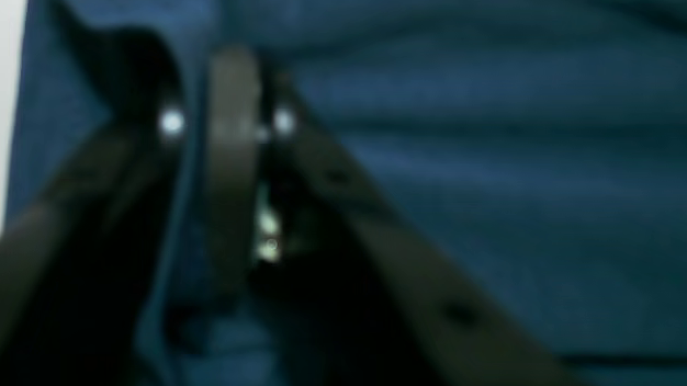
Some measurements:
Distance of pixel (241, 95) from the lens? ~0.100 meters.
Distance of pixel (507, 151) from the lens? ~0.148 meters.
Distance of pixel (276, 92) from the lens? ~0.107 meters.
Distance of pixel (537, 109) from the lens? ~0.147 meters.
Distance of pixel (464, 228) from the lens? ~0.146 meters.
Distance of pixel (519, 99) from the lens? ~0.146 meters.
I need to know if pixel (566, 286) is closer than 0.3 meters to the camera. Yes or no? Yes.
